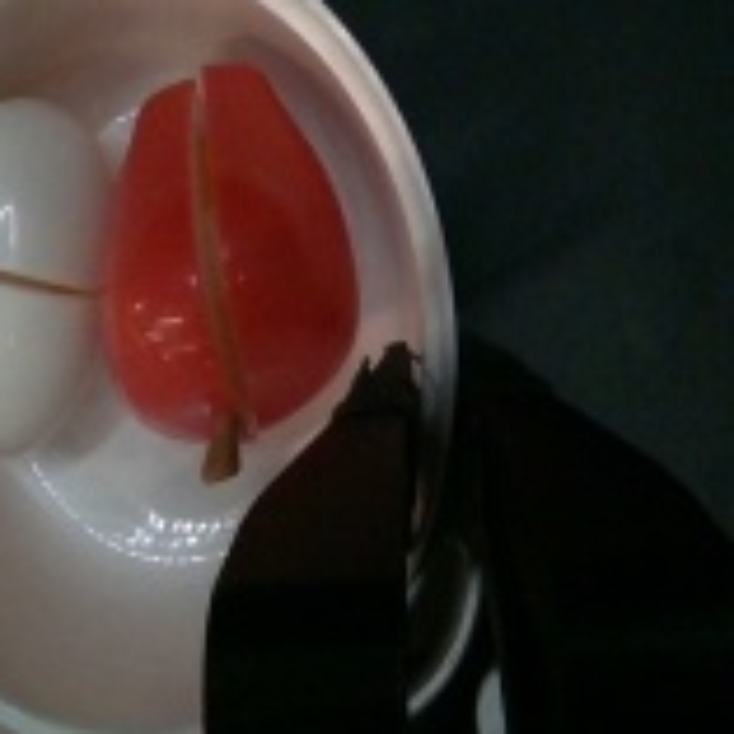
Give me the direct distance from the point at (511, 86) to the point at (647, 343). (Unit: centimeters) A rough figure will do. 6 centimeters
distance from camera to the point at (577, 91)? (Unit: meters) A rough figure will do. 0.18 meters
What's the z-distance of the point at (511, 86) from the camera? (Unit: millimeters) 178 millimeters
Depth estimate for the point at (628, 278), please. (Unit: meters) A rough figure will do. 0.18 meters
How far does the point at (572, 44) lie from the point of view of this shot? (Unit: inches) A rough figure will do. 7 inches
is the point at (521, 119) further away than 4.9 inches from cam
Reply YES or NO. YES
